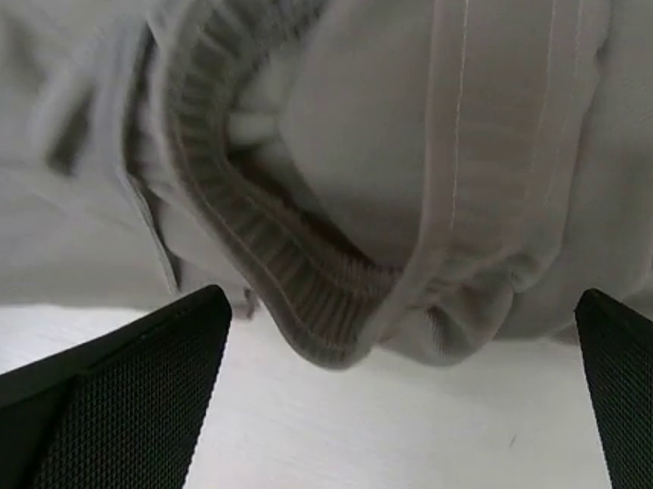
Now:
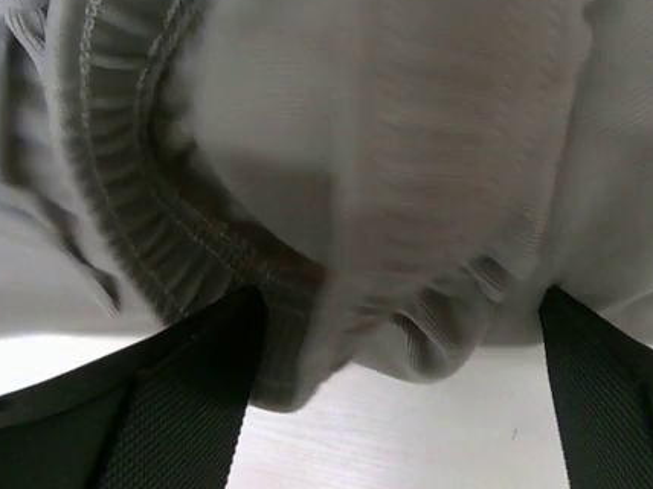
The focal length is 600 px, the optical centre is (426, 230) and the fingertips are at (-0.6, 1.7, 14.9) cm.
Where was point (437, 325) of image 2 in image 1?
[464, 312]
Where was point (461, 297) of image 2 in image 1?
[487, 290]
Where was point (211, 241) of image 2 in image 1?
[290, 226]
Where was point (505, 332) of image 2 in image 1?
[516, 325]
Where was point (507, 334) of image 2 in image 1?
[517, 326]
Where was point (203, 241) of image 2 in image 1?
[284, 225]
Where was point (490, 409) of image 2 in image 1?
[491, 411]
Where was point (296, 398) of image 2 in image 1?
[349, 358]
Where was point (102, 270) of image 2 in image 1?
[173, 252]
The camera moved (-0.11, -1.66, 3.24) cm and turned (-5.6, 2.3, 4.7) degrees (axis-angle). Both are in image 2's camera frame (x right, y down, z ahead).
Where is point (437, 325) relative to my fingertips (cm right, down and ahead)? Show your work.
Match in image 1: (464, 312)
Lens distortion: small
Without the rotation = (464, 312) rotated by (5.6, -2.3, -4.7) degrees = (444, 250)
Disparity in y = 250 − 325 = -75 px
Pixels from centre = 250 − 230 = 20 px
Depth = (focal length × move down − pixels from centre × move ahead) / disparity = (600 × (-1.66) − 20 × 3.24) / (-75) = (-996 − 64.8) / (-75) = -1060.8 / (-75) = 14.1 cm
Right of the camera = (x − centre x) × depth / focal length = (437 − 426) × 14.1 / 600 = 0.3 cm
Down from the camera = (y − centre y) × depth / focal length = (325 − 230) × 14.1 / 600 = 2.2 cm
Offset = (right, down, depth) − fingertips = (0.3, 2.2, 14.1) − (-0.6, 1.7, 14.9) = (0.9, 0.5, -0.8) cm
Would the fingertips close on that exact spot? yes
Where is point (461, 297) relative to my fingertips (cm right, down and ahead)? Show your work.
Match in image 1: (487, 290)
Lens distortion: small
Without the rotation = (487, 290) rotated by (5.6, -2.3, -4.7) degrees = (465, 227)
Disparity in y = 227 − 297 = -70 px
Pixels from centre = 227 − 230 = -3 px
Depth = (focal length × move down − pixels from centre × move ahead) / disparity = (600 × (-1.66) − (-3) × 3.24) / (-70) = (-996 − (-9.72)) / (-70) = -986.28 / (-70) = 14.1 cm
Right of the camera = (x − centre x) × depth / focal length = (461 − 426) × 14.1 / 600 = 0.8 cm
Down from the camera = (y − centre y) × depth / focal length = (297 − 230) × 14.1 / 600 = 1.6 cm
Offset = (right, down, depth) − fingertips = (0.8, 1.6, 14.1) − (-0.6, 1.7, 14.9) = (1.4, -0.1, -0.8) cm
Would the fingertips close on that exact spot? yes
